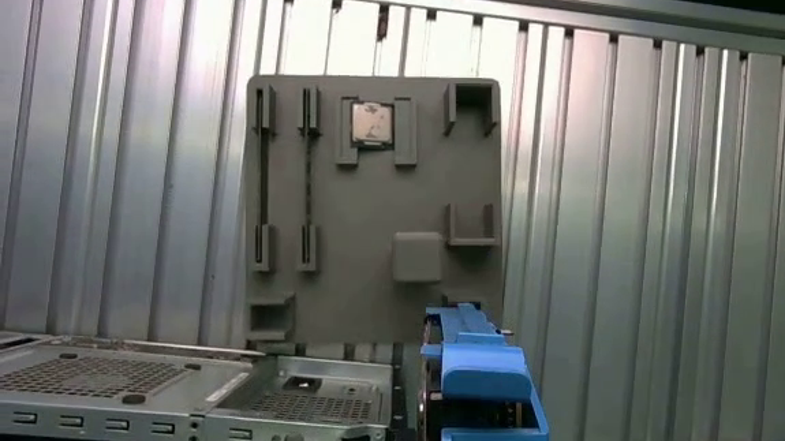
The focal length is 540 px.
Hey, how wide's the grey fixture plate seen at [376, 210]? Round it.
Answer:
Around 20 cm.
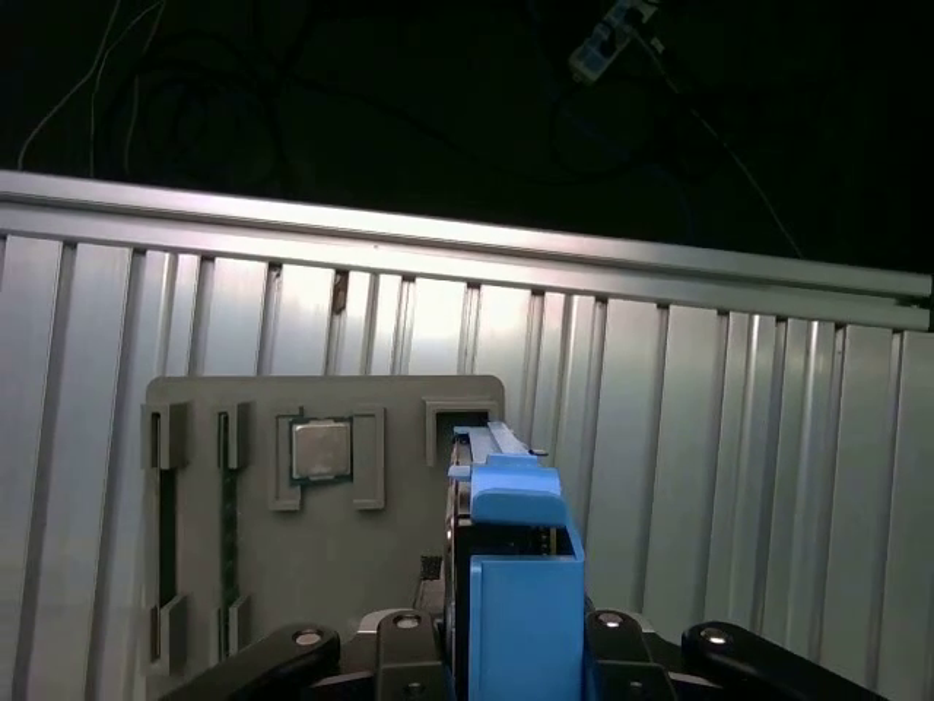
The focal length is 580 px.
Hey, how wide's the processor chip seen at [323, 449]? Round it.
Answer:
Around 3 cm.
